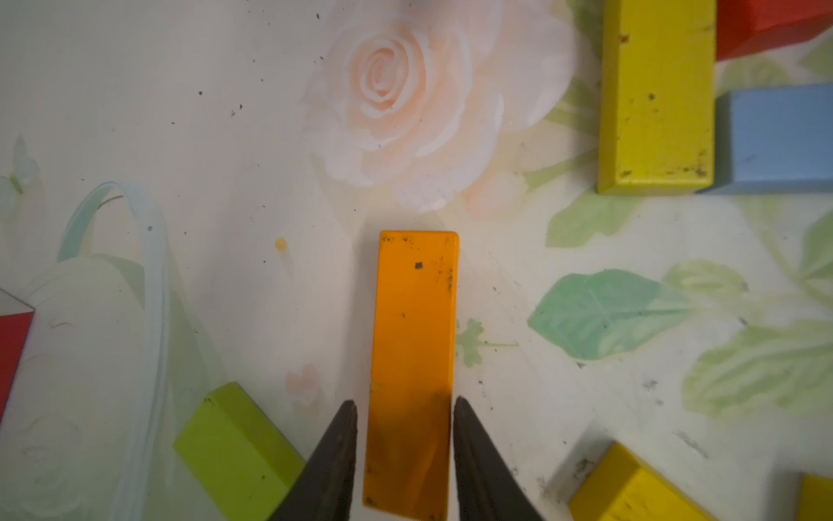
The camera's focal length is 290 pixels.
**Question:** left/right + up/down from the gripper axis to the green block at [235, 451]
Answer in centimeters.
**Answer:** Left 7.3 centimeters, down 3.9 centimeters.

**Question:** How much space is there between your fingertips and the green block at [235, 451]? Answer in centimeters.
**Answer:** 8.4 centimeters.

